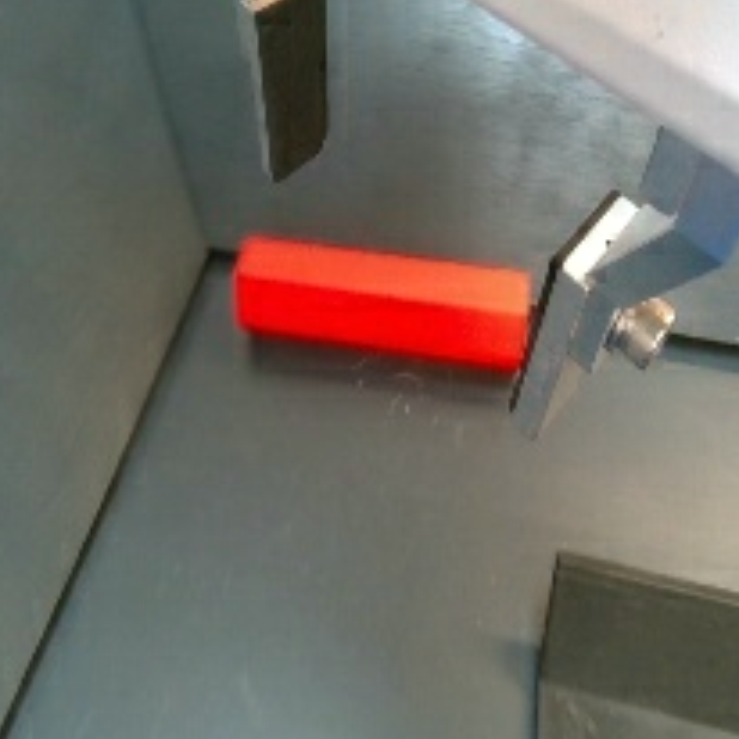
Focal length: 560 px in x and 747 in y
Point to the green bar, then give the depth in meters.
This image doesn't seem to have a green bar in it.
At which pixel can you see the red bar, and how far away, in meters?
x=378, y=299, 0.281 metres
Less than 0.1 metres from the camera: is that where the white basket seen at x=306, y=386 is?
I can't find the white basket in this picture.
